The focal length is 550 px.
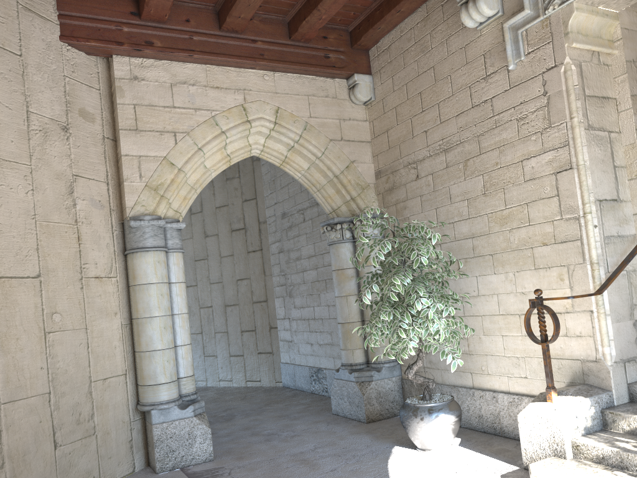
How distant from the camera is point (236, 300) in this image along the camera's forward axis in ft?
24.3

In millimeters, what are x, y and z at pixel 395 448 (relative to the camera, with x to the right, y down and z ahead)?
(518, 1238, 3716)

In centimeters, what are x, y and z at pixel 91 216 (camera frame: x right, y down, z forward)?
(-153, -32, 373)

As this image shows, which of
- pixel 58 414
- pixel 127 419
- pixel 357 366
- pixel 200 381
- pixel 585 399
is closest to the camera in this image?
pixel 585 399

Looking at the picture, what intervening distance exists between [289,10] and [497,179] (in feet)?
7.00

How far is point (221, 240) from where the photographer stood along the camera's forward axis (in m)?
7.54

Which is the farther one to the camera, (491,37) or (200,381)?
(200,381)

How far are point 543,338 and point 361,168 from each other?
7.72 feet

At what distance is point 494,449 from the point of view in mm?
3468

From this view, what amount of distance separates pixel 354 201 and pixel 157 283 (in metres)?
1.86

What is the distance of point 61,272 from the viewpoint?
3429 mm

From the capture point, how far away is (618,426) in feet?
9.37

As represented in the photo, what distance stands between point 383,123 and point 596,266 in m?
2.27

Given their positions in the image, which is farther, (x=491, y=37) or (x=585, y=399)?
(x=491, y=37)

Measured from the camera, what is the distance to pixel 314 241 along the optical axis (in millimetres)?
5964

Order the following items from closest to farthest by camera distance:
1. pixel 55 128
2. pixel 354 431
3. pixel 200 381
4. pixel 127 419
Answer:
pixel 55 128, pixel 127 419, pixel 354 431, pixel 200 381

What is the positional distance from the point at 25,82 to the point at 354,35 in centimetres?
261

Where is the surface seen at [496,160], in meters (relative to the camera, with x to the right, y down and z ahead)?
(1.17, -0.68, 3.61)

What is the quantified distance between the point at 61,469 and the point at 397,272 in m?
2.31

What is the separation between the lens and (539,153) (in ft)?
10.9

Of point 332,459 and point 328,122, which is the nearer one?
point 332,459

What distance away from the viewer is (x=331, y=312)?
5.73 metres

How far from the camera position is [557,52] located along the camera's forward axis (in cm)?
316
